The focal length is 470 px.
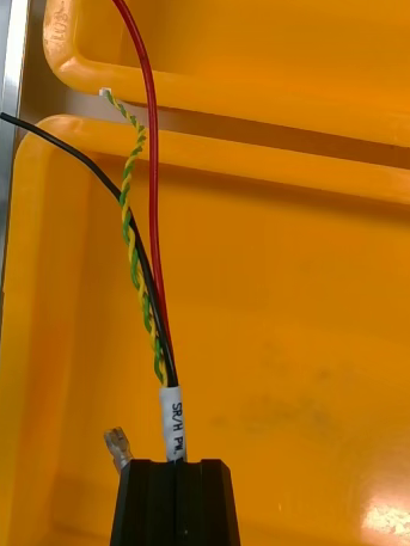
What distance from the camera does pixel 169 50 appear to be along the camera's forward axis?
0.27m

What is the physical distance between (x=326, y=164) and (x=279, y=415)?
6.76 inches

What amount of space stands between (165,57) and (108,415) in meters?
0.23

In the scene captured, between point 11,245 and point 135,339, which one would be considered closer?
point 11,245

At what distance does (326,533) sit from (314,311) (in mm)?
156

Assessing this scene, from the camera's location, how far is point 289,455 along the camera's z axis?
1.046ft

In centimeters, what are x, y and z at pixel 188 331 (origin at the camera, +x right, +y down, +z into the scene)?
(-1.1, 3.7, 30.4)

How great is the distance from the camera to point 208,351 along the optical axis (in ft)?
1.00

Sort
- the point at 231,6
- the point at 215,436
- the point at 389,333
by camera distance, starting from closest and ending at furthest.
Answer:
the point at 231,6, the point at 389,333, the point at 215,436

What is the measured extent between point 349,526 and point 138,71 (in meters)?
0.31

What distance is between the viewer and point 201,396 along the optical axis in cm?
31.4

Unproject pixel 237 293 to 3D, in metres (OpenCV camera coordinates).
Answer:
(0.020, 0.012, 0.297)

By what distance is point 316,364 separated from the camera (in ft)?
1.00

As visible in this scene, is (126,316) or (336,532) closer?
(126,316)

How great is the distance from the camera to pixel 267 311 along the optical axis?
0.30 meters

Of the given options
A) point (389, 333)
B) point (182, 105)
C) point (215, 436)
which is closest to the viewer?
point (182, 105)

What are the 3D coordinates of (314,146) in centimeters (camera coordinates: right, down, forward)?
(6.0, -7.0, 26.0)

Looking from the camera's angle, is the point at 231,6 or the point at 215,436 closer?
the point at 231,6

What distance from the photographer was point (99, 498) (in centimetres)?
33.7

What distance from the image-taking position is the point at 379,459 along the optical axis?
315 millimetres

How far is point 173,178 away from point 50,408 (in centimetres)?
16.8

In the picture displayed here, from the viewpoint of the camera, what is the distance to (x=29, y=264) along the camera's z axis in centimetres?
23.1

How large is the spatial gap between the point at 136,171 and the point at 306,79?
111 mm
